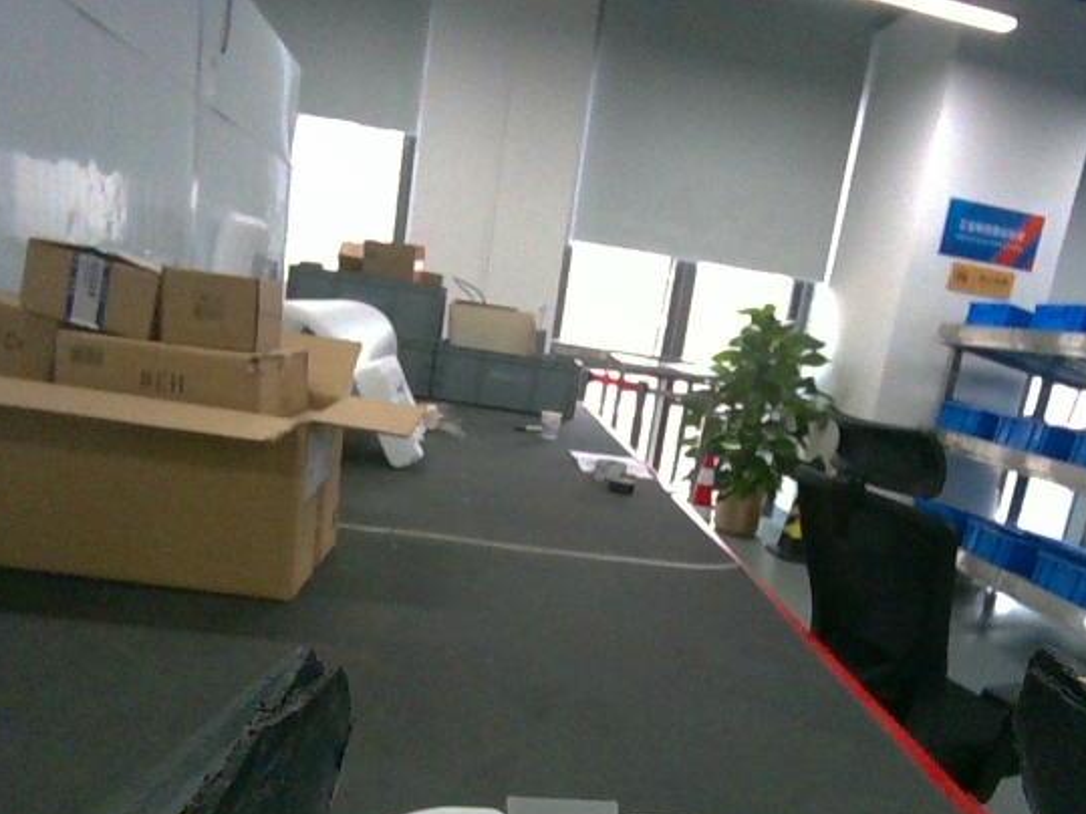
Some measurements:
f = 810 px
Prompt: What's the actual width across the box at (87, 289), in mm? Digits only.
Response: 98

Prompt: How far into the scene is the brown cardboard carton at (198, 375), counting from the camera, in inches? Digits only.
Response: 39.9

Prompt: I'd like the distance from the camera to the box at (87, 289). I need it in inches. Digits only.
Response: 39.2

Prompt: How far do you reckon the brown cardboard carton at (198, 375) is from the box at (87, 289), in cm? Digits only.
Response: 16.7

